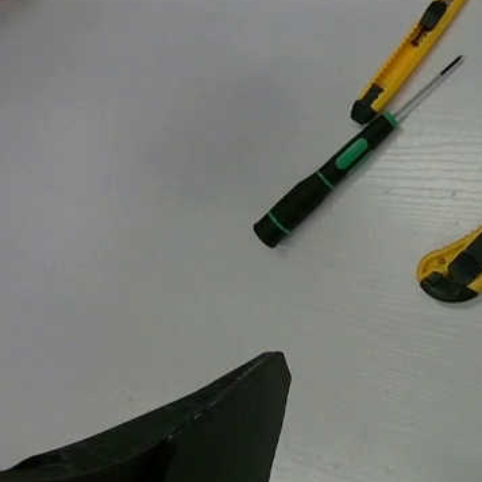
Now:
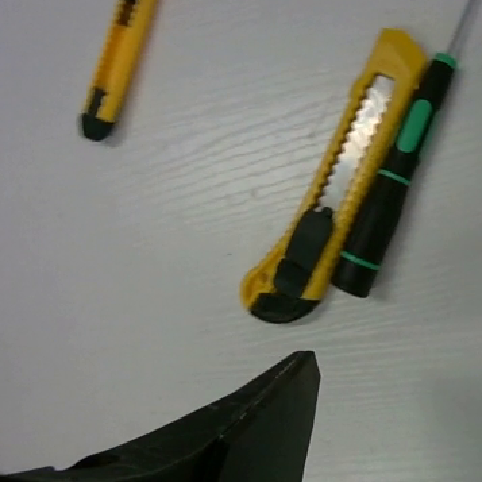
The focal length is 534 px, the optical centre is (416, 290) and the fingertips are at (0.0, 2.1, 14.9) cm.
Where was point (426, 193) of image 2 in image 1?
out of view
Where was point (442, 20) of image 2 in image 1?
out of view
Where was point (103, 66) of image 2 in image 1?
[385, 70]
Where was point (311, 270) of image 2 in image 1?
out of view
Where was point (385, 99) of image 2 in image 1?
out of view
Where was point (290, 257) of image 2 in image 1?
[470, 252]
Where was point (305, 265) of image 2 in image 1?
[480, 262]
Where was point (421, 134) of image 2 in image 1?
out of view
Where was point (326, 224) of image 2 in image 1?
out of view
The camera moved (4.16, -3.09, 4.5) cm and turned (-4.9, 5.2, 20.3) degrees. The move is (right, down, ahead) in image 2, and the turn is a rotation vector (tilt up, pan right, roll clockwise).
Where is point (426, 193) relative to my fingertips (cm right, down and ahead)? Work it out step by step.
Same point in image 1: out of view, so can't triangulate
Estimated depth ≈ 20.9 cm
Right of the camera = (x - centre x) · depth / focal length = (426 - 416) · 20.9 / 534 = 0.4 cm
Down from the camera = (y - centre y) · depth / focal length = (193 - 290) · 20.9 / 534 = -3.8 cm
Offset = (right, down, depth) - fingertips = (0.4, -3.8, 20.9) - (0.0, 2.1, 14.9) = (0.4, -5.9, 6.0) cm
Between the fingers? no
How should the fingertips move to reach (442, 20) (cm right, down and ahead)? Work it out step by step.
Same point in image 1: out of view, so can't triangulate
Estimated depth ≈ 20.4 cm
Right of the camera = (x - centre x) · depth / focal length = (442 - 416) · 20.4 / 534 = 1.0 cm
Down from the camera = (y - centre y) · depth / focal length = (20 - 290) · 20.4 / 534 = -10.3 cm
Offset = (right, down, depth) - fingertips = (1.0, -10.3, 20.4) - (0.0, 2.1, 14.9) = (1.0, -12.4, 5.5) cm
Between the fingers? no
